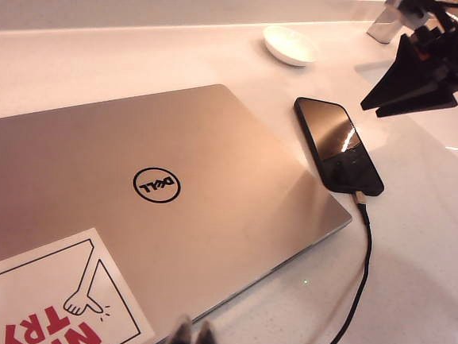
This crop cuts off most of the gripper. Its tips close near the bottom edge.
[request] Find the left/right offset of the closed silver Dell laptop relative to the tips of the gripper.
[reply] left: 63 millimeters
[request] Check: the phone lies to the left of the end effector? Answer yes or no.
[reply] no
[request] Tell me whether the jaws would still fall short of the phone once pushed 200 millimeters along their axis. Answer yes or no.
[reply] yes
